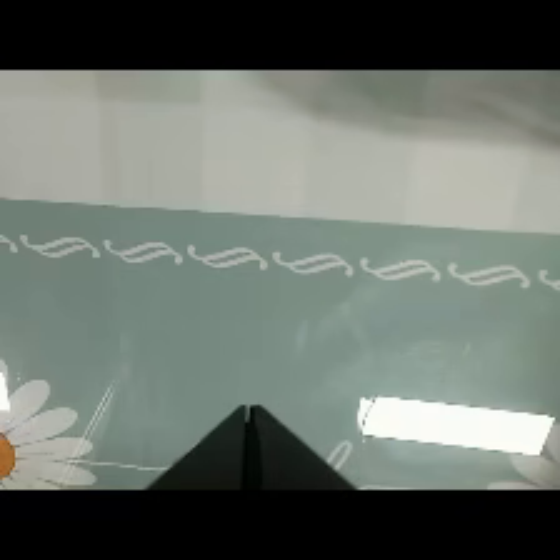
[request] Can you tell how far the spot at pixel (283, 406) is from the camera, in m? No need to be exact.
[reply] 0.29 m
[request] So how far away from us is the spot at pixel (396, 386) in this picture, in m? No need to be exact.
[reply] 0.28 m
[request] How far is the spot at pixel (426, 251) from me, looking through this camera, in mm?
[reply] 243 mm
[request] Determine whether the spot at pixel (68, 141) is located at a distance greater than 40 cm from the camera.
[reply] No
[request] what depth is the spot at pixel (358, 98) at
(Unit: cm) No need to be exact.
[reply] 22 cm
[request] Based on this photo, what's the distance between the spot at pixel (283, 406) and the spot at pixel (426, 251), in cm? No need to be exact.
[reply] 10 cm
